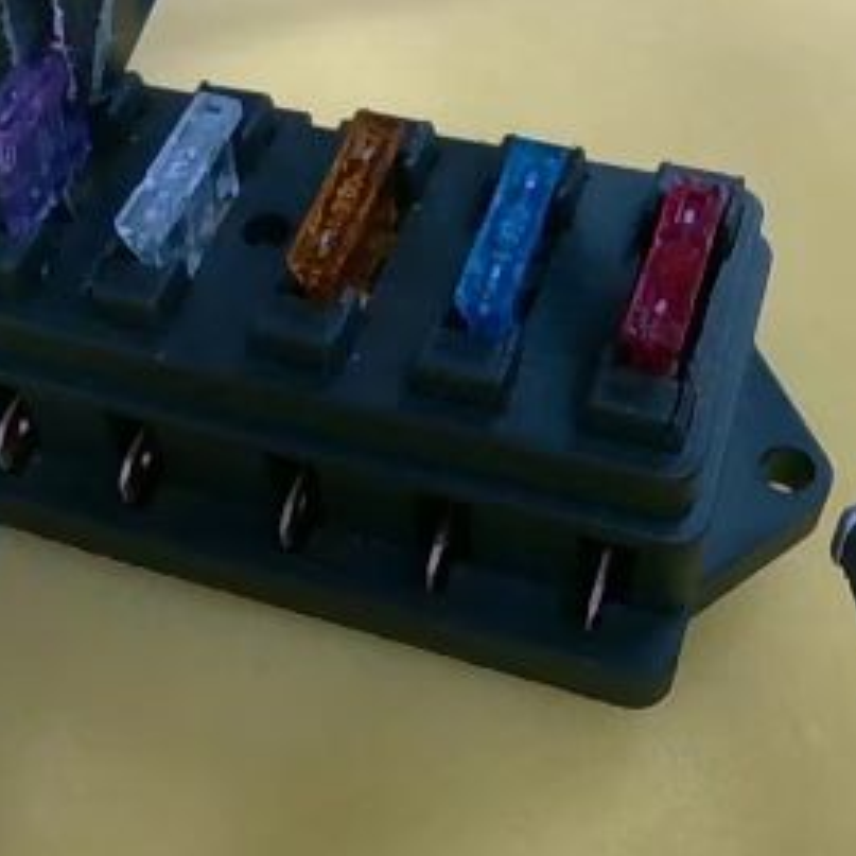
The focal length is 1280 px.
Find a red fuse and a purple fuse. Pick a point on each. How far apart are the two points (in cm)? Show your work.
Red fuse: pixel (660, 316), depth ≈ 11.3 cm
Purple fuse: pixel (30, 135), depth ≈ 12.6 cm
Offset in the image plane ≈ 6.2 cm
Depth offset = 12.6 - 11.3 = 1.3 cm
Total distance = √(offset in the image plane² + depth offset²) = √(6.2² + 1.3²) = 6.3 cm
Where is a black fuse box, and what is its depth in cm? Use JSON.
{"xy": [526, 507], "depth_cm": 11.6}
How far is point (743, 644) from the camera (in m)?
0.134
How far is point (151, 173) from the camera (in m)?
0.128
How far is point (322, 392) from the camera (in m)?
0.118
